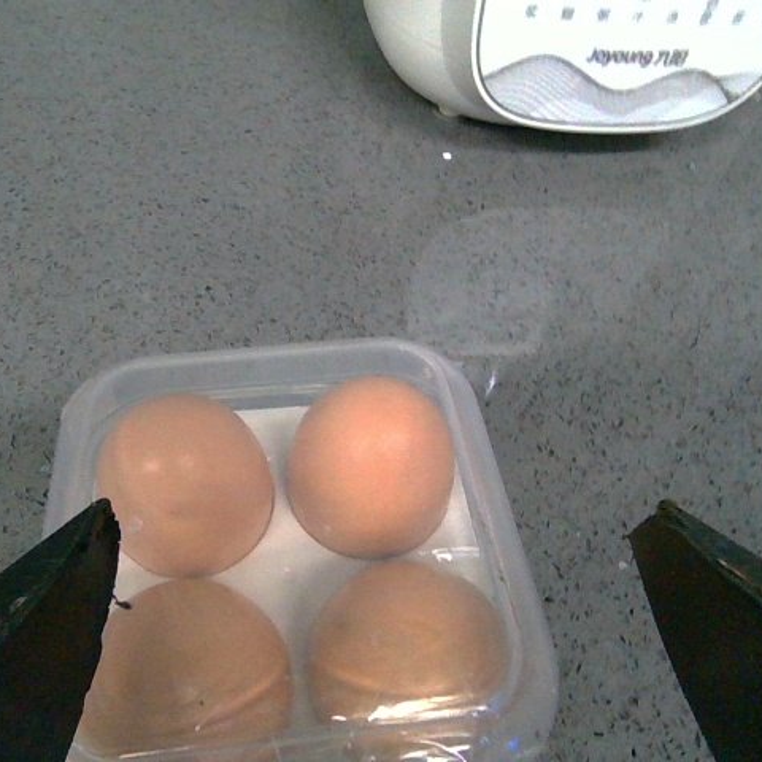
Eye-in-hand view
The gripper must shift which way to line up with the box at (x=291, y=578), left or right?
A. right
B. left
B.

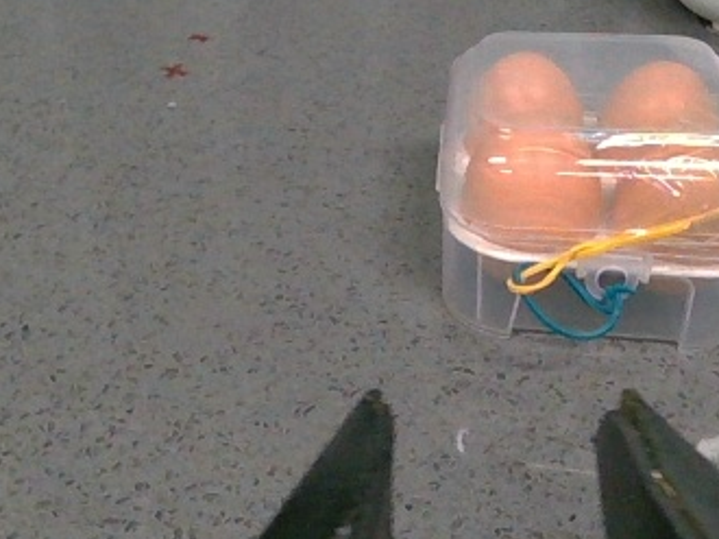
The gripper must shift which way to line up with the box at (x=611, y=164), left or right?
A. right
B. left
A.

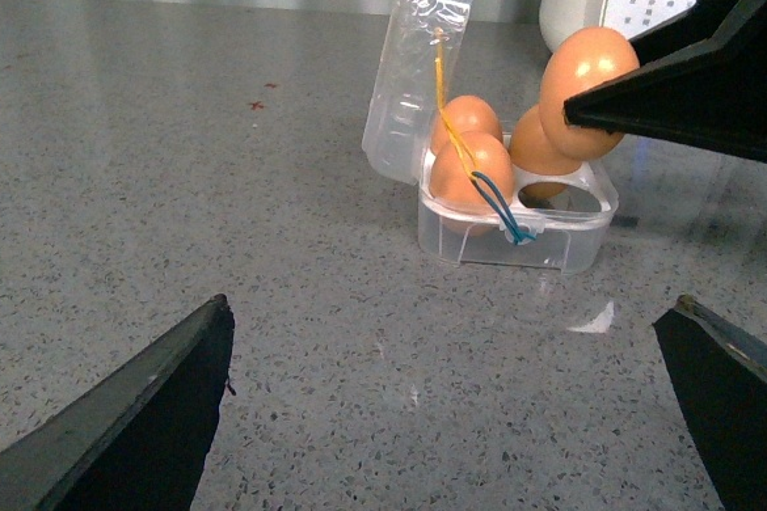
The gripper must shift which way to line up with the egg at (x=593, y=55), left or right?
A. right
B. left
A.

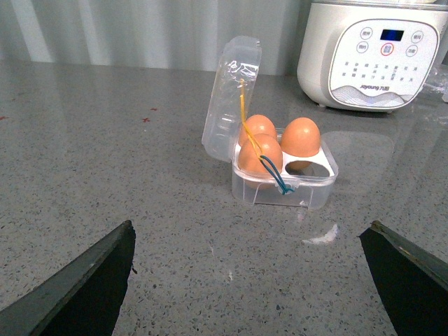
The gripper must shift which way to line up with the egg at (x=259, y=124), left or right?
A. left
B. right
B.

